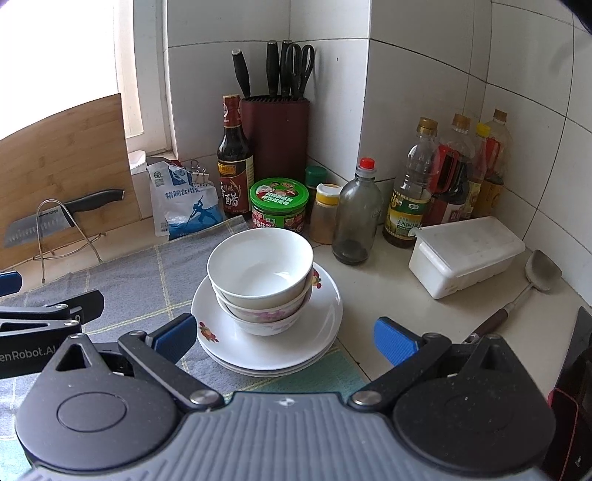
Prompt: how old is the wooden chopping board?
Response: Can't tell from the photo.

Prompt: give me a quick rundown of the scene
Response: It's a kitchen corner with white tiled walls, and the worktop is partly covered by a checked cloth. Stacked bowls sit on plates in the middle, with a knife block, bottles and jars behind them. A chopping board and cleaver are on the left, and a lidded white container and a ladle are on the right.

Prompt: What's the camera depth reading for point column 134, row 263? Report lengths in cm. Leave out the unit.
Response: 46.1

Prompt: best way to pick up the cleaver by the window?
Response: Grip it by the black handle and keep the blade pointed away from people and clear of the wire stand.

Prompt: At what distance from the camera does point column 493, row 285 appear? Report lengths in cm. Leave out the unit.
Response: 43.3

